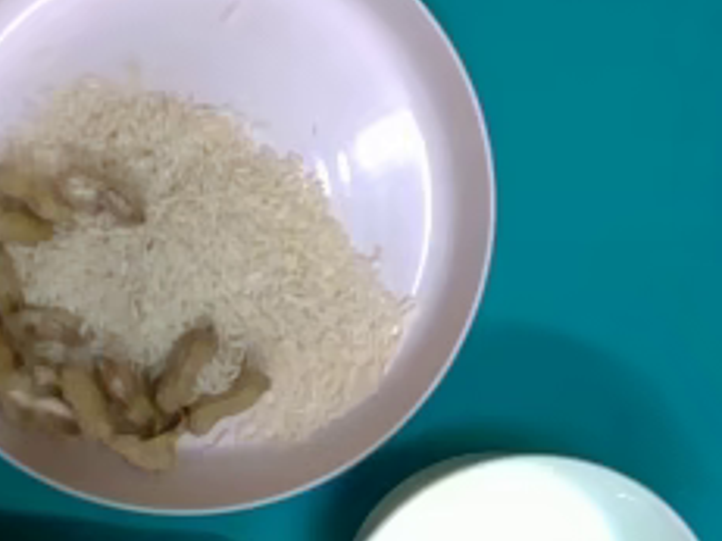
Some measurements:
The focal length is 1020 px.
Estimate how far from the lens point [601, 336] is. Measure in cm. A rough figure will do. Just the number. 34
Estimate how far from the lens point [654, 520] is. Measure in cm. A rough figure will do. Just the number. 31
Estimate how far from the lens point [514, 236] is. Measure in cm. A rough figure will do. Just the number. 34
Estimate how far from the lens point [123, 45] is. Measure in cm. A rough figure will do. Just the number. 31
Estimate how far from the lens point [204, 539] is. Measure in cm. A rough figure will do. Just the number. 33
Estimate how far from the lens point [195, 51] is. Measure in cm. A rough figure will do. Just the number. 31
